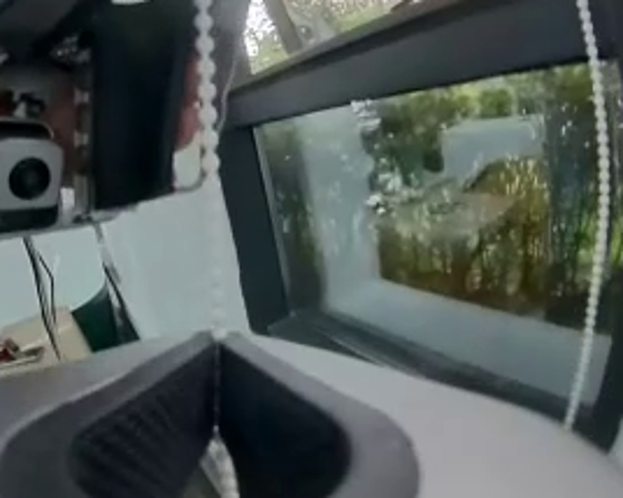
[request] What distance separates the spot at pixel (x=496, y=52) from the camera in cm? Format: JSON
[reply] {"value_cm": 31.6}
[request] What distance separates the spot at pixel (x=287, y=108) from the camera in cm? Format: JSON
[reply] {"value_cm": 59.0}
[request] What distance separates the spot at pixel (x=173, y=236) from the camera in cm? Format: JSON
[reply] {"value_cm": 78.0}
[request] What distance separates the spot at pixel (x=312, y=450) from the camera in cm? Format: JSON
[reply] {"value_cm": 6.3}
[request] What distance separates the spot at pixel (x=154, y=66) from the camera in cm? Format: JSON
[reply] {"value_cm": 10.2}
